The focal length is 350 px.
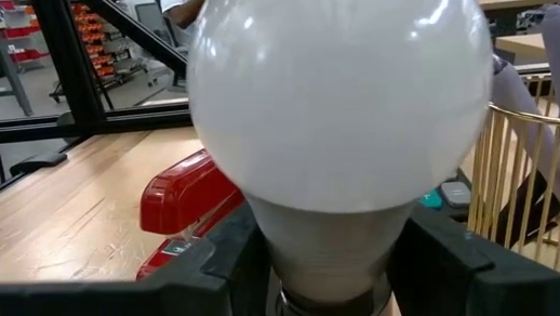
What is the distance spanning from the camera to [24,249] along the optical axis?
26.7cm

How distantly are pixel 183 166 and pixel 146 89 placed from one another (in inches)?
171.37

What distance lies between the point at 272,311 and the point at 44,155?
46.6 centimetres

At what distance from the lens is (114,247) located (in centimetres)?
25.7

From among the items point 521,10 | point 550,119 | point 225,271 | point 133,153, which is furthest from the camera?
point 521,10

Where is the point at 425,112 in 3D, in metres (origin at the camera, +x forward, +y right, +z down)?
(0.049, 0.021, -0.007)

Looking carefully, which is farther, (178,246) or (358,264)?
(178,246)

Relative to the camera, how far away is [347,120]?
0.161 feet

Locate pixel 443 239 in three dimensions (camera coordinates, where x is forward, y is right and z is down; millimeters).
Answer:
(70, 33, 16)

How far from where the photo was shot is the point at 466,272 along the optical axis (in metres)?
0.060

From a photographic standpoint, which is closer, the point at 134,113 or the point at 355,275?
the point at 355,275

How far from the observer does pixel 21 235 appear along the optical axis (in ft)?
0.944

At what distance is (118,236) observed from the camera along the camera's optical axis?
26.8cm

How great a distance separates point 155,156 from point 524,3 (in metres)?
1.711

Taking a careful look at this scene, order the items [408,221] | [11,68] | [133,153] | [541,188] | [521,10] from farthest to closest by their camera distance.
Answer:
[11,68]
[521,10]
[133,153]
[541,188]
[408,221]

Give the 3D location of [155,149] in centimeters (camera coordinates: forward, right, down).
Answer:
(44.0, -15.4, -1.0)

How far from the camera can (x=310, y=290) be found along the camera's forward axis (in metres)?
0.081

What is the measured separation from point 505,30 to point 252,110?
204.3cm

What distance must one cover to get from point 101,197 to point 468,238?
0.333 metres

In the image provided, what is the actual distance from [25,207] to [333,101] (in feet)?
1.239

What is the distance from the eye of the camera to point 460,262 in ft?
0.204

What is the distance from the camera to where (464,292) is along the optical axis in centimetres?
6.1

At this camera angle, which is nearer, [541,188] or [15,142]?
[541,188]
